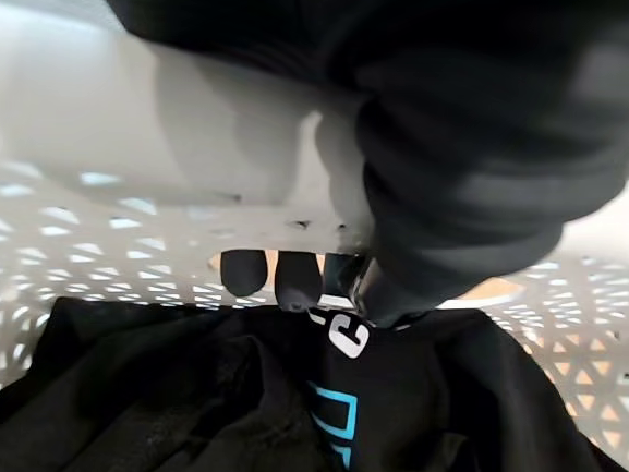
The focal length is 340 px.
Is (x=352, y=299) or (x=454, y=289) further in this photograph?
(x=352, y=299)

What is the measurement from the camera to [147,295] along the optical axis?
18.3 cm

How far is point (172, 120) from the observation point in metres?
0.070

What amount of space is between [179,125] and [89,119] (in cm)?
1.6

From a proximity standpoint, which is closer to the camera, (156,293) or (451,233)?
(451,233)

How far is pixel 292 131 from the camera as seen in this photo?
7.2 centimetres

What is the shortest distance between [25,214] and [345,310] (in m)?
0.140

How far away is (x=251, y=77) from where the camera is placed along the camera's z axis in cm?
6.6

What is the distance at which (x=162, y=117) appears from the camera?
0.069m

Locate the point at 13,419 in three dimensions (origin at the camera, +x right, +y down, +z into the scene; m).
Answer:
(-0.139, 0.085, 0.157)

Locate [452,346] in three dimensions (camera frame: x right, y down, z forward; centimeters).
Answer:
(8.2, 6.5, 19.6)

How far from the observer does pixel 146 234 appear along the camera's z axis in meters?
0.111

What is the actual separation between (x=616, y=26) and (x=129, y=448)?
7.68 inches

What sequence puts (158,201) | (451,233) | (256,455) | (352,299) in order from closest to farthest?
(451,233)
(158,201)
(352,299)
(256,455)

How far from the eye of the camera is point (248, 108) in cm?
6.9

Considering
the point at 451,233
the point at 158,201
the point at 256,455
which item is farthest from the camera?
the point at 256,455

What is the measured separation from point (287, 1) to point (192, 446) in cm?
16.9

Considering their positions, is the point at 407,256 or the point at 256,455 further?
the point at 256,455

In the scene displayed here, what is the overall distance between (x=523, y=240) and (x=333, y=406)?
0.139m

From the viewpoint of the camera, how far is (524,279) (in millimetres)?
152

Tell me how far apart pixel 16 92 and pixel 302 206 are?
5.9cm

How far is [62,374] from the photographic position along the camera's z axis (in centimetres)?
17.4

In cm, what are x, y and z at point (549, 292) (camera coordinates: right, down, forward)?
(11.5, 2.8, 16.3)
